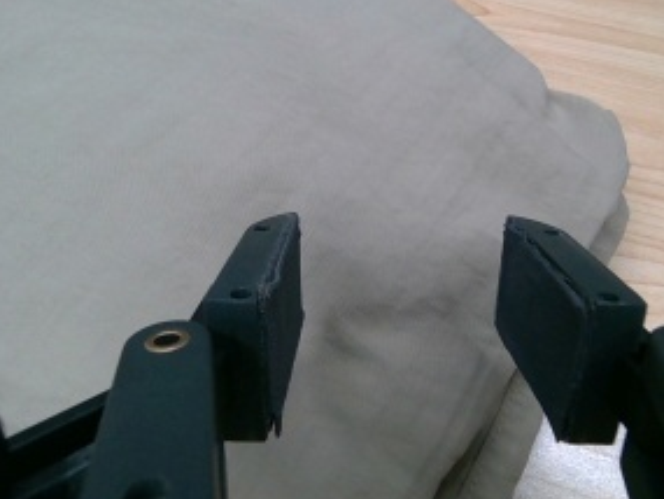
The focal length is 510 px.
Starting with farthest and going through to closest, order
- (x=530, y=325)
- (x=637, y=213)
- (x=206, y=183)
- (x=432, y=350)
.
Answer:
(x=637, y=213)
(x=206, y=183)
(x=432, y=350)
(x=530, y=325)

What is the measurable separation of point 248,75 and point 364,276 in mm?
69

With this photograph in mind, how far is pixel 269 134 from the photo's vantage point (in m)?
0.134

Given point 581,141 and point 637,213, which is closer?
point 581,141

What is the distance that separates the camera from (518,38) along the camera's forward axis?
0.221m

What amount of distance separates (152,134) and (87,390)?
0.069 meters

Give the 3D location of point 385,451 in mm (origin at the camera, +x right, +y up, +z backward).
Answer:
(11, -40, -101)

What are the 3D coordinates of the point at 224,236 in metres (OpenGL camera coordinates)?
(-0.026, 0.003, -0.125)

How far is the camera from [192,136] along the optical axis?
0.453 feet

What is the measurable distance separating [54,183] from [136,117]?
28 millimetres

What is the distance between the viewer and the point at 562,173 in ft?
0.415

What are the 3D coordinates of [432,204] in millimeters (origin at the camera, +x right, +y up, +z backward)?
(25, 11, -122)

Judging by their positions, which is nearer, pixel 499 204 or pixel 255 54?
pixel 499 204

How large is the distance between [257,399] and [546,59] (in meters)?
0.200

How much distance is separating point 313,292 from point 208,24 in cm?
9.5

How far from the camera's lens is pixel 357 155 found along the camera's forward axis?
0.421ft

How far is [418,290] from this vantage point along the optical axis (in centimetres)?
11.5

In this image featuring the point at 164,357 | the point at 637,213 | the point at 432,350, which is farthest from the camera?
the point at 637,213

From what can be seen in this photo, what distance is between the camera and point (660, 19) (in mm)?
218

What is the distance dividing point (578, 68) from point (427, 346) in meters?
0.158

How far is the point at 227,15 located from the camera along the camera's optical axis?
0.515ft

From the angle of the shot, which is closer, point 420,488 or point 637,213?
point 420,488

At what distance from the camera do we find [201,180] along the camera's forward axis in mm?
132
